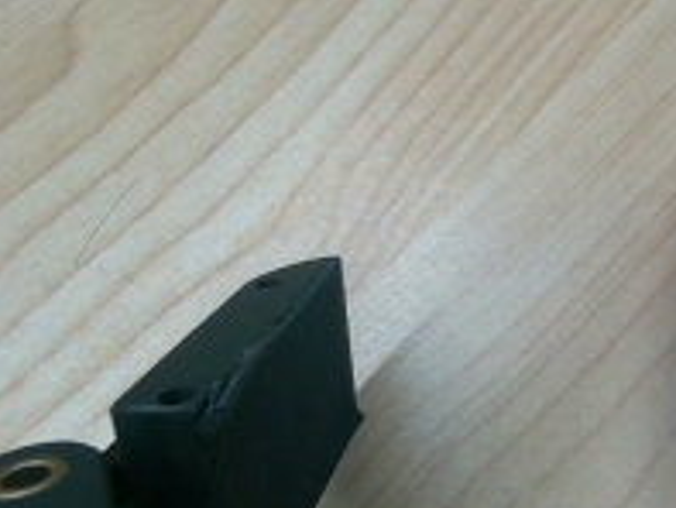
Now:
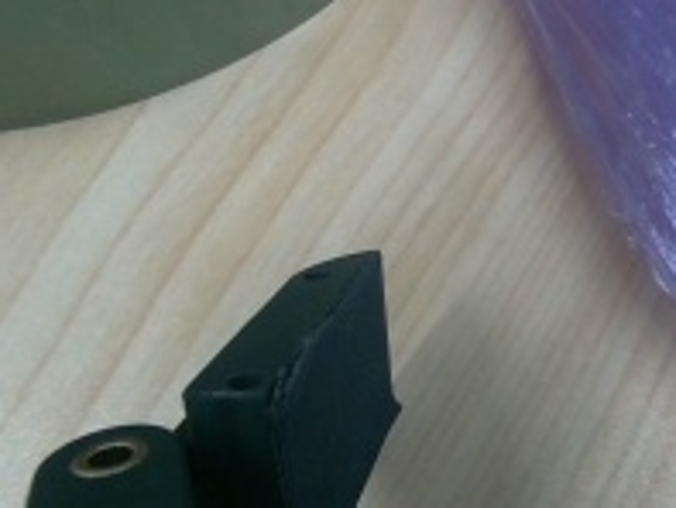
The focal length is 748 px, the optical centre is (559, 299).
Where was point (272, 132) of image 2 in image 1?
out of view
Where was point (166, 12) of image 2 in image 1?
out of view
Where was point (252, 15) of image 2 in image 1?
out of view
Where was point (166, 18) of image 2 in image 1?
out of view
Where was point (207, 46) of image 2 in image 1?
out of view
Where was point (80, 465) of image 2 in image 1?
on the gripper
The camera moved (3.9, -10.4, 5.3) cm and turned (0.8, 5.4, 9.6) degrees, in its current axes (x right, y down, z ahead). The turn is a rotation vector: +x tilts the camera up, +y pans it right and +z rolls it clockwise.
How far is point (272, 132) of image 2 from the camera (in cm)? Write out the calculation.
In image 1: out of view, so can't triangulate
Depth ≈ 12.8 cm
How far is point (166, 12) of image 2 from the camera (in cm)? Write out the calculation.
In image 1: out of view, so can't triangulate
Depth ≈ 12.1 cm
